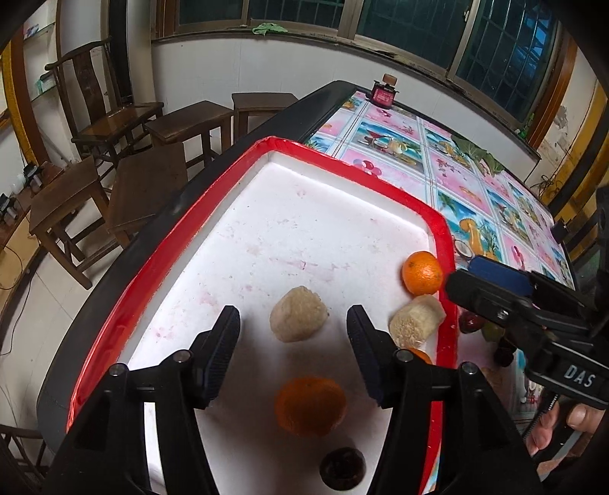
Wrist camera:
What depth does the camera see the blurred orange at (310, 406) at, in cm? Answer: 9.2 centimeters.
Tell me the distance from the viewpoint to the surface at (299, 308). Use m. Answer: 0.126 meters.
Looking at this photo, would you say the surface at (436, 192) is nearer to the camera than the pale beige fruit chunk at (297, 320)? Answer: No.
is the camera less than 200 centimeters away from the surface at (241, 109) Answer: Yes.
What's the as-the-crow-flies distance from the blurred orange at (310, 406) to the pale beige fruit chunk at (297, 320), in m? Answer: 0.047 meters.
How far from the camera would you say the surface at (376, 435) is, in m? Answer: 0.108 meters.
